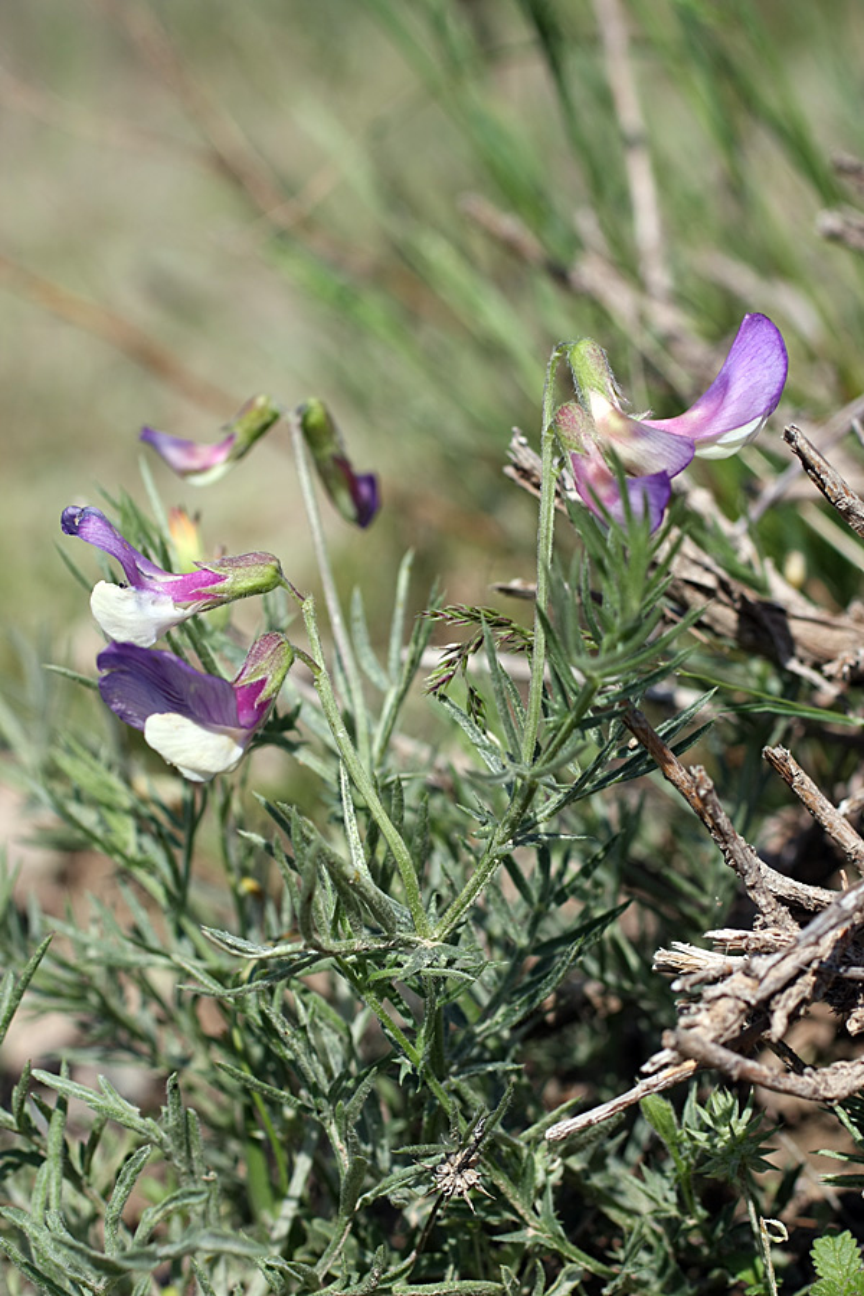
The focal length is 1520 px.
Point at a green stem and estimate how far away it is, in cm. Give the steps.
Location: (539, 667)
Edges: (444, 939), (569, 343)
Size in the image = √((569 - 444)² + (939 - 343)²) = 609 px
True size ≈ 6.6 cm
Depth = focal length · true size / size in the image = 1520 · 6.6 / 609 = 16.5 cm
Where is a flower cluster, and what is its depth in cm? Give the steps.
Location: (170, 601)
Edges: (150, 745), (274, 402)
Size in the image = √((274 - 150)² + (745 - 402)²) = 365 px
True size ≈ 4.1 cm
Depth = focal length · true size / size in the image = 1520 · 4.1 / 365 = 17.1 cm
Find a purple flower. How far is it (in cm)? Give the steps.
Location: (673, 435)
Edges: (575, 467), (788, 363)
Size in the image = √((788 - 575)² + (467 - 363)²) = 237 px
True size ≈ 2.6 cm
Depth = focal length · true size / size in the image = 1520 · 2.6 / 237 = 16.7 cm
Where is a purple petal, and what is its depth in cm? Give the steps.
Location: (738, 388)
Edges: (694, 441), (781, 334)
Size in the image = √((781 - 694)² + (441 - 334)²) = 138 px
True size ≈ 1.5 cm
Depth = focal length · true size / size in the image = 1520 · 1.5 / 138 = 16.5 cm
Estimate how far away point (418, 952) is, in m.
0.167
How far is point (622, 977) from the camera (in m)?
0.222
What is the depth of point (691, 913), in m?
0.225
